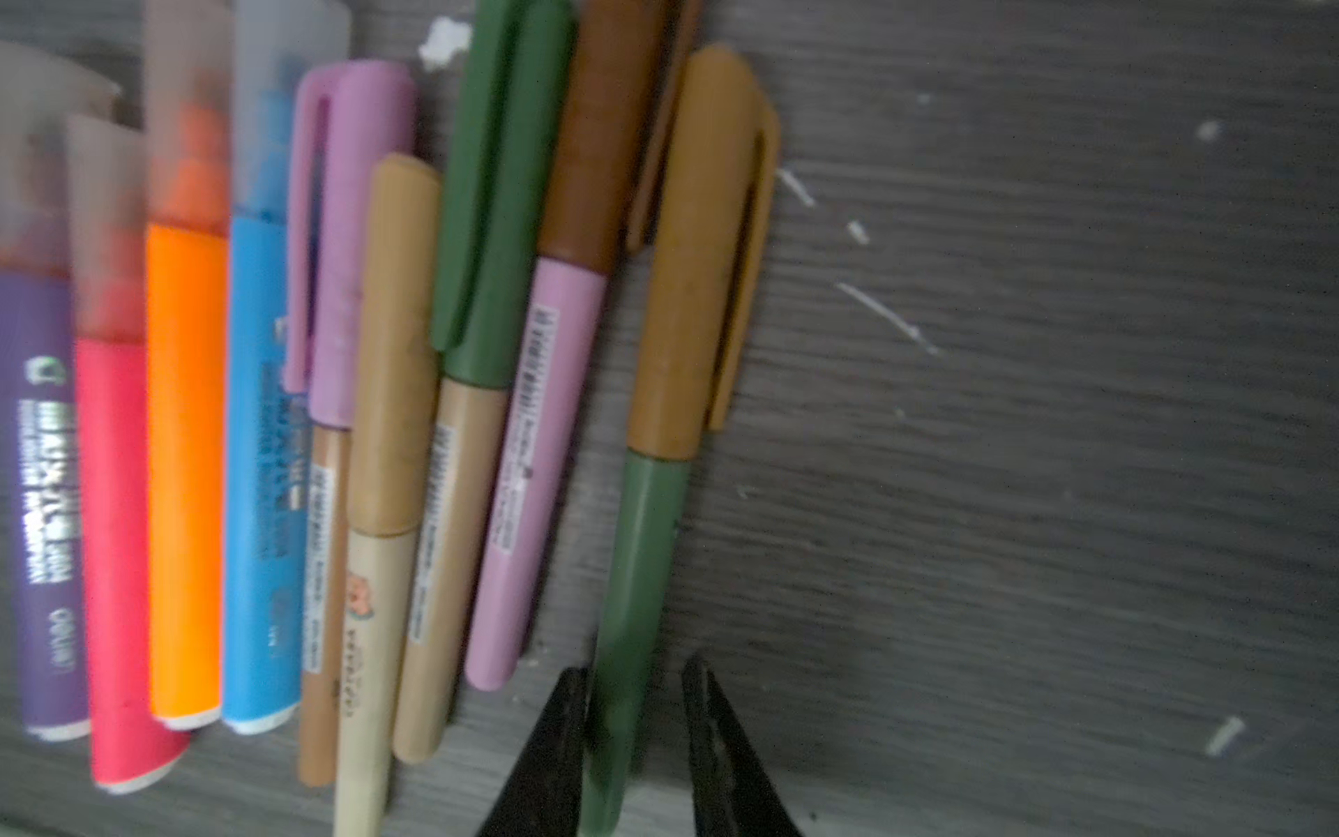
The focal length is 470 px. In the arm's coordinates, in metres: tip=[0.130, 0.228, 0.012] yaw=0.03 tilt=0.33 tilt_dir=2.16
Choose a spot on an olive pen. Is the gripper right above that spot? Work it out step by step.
Olive pen: pixel (636, 566)
Where the gripper would land: (637, 690)
Gap right in the image ≈ 0.001 m
Gap up in the image ≈ 0.028 m
Image right, in the arm's axes = (cos(yaw), sin(yaw)) = (cos(0.03), sin(0.03)) = (1.000, 0.030)
Image up, in the arm's axes = (-sin(yaw), cos(yaw)) = (-0.030, 1.000)
Move = gap right × image right + gap up × image up = 0.001 × (1.000, 0.030) + 0.028 × (-0.030, 1.000) = (0.000, 0.028) m
Goal = tip + move = (0.130, 0.228) + (0.000, 0.028) = (0.130, 0.256) m
Length of the move = √(0.000² + 0.028²) = 0.028 m
Lined up (within 0.02 m)? 0.028 ≥ 0.02, so no
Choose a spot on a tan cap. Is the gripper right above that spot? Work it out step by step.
Tan cap: pixel (695, 252)
Where the gripper would land: (637, 690)
Gap right in the image ≈ 0.010 m
Gap up in the image ≈ 0.078 m
Image right, in the arm's axes = (cos(yaw), sin(yaw)) = (cos(0.03), sin(0.03)) = (1.000, 0.030)
Image up, in the arm's axes = (-sin(yaw), cos(yaw)) = (-0.030, 1.000)
Move = gap right × image right + gap up × image up = 0.010 × (1.000, 0.030) + 0.078 × (-0.030, 1.000) = (0.008, 0.078) m
Goal = tip + move = (0.130, 0.228) + (0.008, 0.078) = (0.138, 0.306) m
Length of the move = √(0.008² + 0.078²) = 0.078 m
Lined up (within 0.02 m)? 0.078 ≥ 0.02, so no
